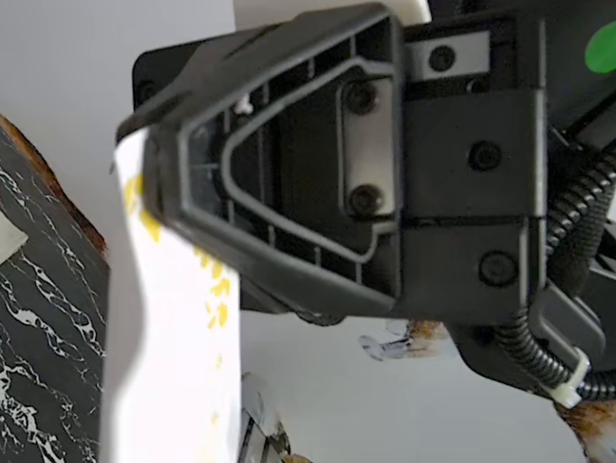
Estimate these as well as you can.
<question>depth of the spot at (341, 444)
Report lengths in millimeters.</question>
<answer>752 millimeters</answer>
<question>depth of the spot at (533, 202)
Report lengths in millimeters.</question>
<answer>155 millimeters</answer>
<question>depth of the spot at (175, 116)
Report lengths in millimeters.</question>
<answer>95 millimeters</answer>
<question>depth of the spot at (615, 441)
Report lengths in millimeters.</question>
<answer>720 millimeters</answer>
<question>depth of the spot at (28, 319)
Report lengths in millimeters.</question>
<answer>501 millimeters</answer>
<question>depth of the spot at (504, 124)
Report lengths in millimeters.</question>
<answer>150 millimeters</answer>
